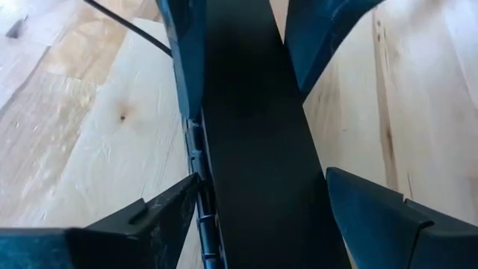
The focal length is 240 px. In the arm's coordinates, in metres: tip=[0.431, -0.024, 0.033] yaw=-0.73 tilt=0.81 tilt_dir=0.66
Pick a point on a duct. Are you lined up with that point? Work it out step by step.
Duct: at (254, 150)
Spot straight below the gripper: (262, 178)
Gap right in the image ≈ -0.007 m
Gap up in the image ≈ 0.008 m
Image right, in the arm's axes = (cos(yaw), sin(yaw)) = (cos(-0.73), sin(-0.73)) = (0.745, -0.667)
Image up, in the arm's axes = (-sin(yaw), cos(yaw)) = (0.667, 0.745)
Move = gap right · image right + gap up · image up = -0.007 · (0.745, -0.667) + 0.008 · (0.667, 0.745) = (0.000, 0.011) m
Goal = tip + move = (0.431, -0.024) + (0.000, 0.011) = (0.431, -0.013) m
Length of the move = √(0.000² + 0.011²) = 0.011 m
Lined up (within 0.02 m)? 0.011 < 0.02, so yes
